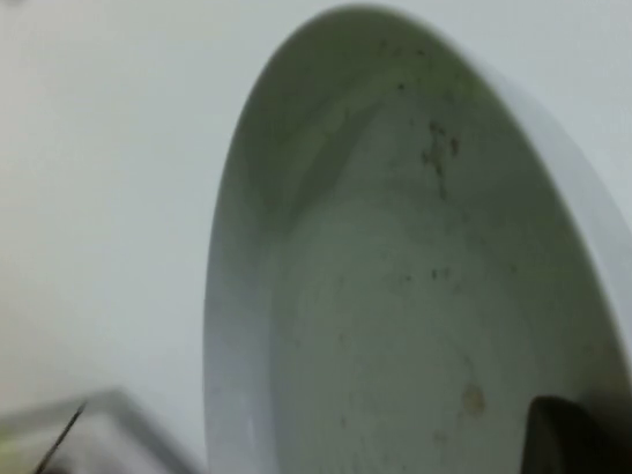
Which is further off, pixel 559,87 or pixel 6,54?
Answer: pixel 6,54
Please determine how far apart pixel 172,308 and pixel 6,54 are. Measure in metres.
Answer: 0.257
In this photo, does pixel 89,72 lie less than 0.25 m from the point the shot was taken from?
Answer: no
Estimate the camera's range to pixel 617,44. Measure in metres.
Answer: 0.438
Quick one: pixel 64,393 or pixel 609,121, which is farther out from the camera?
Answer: pixel 64,393
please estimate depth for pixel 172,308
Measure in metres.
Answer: 0.594
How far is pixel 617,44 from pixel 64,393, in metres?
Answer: 0.539
